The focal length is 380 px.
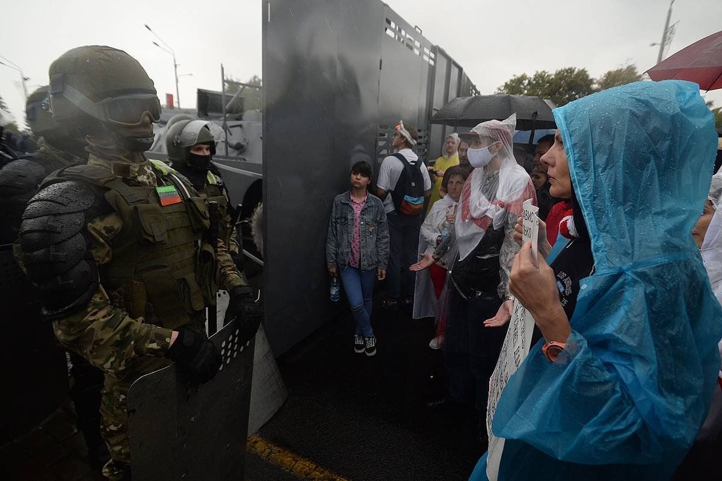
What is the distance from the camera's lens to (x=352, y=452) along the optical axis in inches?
101

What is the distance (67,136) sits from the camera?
190 cm

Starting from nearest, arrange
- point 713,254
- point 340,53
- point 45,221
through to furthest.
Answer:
point 45,221
point 713,254
point 340,53

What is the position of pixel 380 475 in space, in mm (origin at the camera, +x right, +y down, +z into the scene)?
(124, 1488, 2408)

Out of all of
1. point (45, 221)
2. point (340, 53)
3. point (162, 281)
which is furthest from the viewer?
point (340, 53)

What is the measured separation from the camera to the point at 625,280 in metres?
0.94

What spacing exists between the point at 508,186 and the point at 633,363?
1.85m

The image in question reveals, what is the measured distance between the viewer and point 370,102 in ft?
14.2

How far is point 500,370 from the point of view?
4.97ft

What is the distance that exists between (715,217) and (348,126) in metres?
2.98

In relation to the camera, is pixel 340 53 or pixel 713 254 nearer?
pixel 713 254

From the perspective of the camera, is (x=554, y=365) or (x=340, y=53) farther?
(x=340, y=53)

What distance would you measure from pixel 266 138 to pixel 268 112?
192 mm

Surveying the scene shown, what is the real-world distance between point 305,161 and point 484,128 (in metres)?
1.50

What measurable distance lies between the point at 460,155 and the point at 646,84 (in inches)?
152

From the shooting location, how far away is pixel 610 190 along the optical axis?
100 centimetres

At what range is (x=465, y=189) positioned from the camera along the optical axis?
295cm

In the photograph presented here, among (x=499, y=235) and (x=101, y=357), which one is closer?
(x=101, y=357)

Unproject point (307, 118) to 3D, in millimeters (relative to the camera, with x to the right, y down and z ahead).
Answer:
(-458, -1039, 3238)

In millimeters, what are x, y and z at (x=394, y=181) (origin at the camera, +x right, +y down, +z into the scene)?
(396, -699, 4512)

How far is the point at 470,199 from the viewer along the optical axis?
2.80 m

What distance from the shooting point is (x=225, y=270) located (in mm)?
2164

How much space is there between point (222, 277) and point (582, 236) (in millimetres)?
1768
